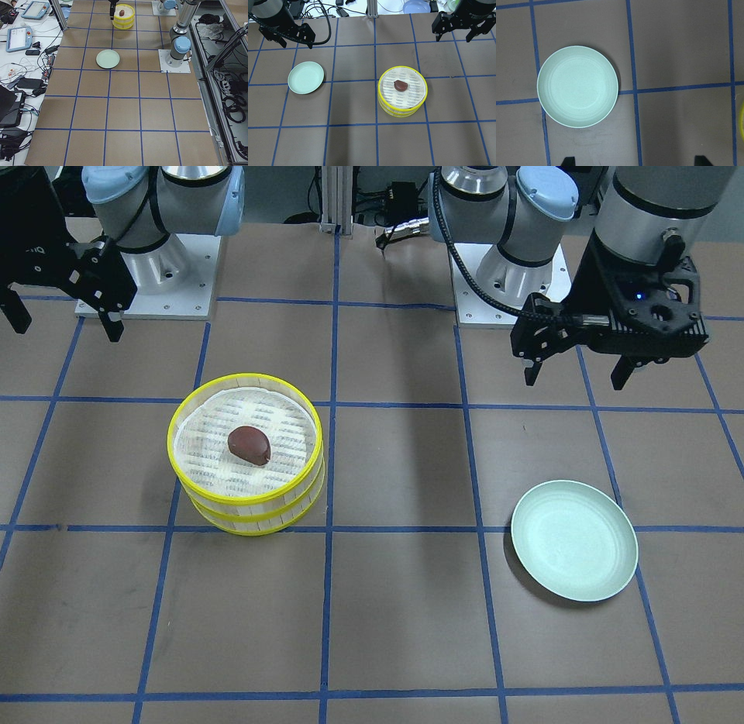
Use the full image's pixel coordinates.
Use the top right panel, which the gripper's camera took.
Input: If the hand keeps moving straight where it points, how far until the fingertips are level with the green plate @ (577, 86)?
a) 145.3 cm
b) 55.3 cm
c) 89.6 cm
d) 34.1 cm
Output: d
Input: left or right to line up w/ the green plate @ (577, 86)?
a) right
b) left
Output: b
